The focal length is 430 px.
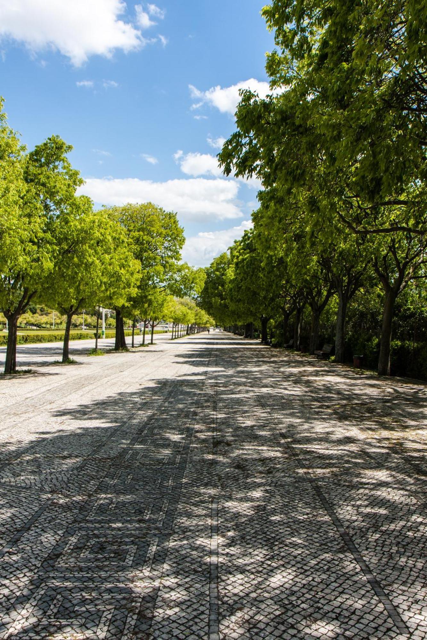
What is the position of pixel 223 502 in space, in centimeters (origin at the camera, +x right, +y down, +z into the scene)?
(10, 184, 431)

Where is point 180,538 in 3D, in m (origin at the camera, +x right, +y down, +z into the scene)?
(-0.27, 1.82, 3.56)

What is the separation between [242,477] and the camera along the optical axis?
503cm

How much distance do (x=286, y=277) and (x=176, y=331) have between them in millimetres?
52514

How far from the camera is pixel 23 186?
43.3 feet

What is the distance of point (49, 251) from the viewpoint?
13953mm

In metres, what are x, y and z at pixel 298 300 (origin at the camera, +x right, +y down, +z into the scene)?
(6.65, -1.49, 33.41)

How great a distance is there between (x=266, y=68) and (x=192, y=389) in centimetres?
861

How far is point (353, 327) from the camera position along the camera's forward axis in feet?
81.6

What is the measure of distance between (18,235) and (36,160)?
6.16 metres

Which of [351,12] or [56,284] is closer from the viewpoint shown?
[351,12]

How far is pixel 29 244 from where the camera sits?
1268 centimetres

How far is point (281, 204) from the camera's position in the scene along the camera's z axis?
903cm

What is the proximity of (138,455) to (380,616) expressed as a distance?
385 cm

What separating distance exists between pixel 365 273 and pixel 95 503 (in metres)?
18.6

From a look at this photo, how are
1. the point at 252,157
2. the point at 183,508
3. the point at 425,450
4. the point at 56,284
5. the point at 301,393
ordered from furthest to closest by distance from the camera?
the point at 56,284 > the point at 301,393 > the point at 252,157 > the point at 425,450 > the point at 183,508

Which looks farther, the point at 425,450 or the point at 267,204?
the point at 267,204

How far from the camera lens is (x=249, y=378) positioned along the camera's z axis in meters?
14.9

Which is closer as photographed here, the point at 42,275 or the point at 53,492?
the point at 53,492

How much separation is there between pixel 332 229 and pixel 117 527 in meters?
8.17

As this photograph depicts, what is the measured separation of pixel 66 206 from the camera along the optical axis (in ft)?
53.3

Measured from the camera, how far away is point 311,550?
338 cm

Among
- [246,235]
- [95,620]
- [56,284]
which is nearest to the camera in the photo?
[95,620]
